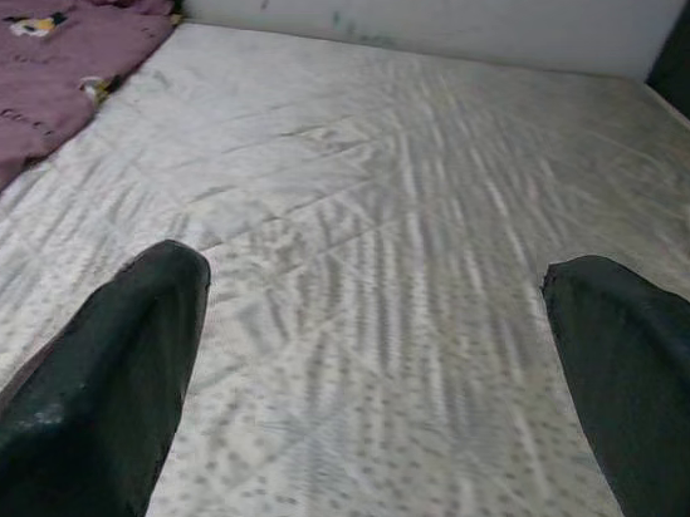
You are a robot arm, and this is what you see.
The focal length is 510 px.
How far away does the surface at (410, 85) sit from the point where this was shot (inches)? 46.1 in
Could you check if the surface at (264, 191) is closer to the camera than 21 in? No
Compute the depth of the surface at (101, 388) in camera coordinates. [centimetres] 6.0 cm
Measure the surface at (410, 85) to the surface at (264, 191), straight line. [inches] 22.1 in
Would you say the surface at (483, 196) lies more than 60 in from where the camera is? No
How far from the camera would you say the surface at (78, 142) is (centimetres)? 81.8 cm
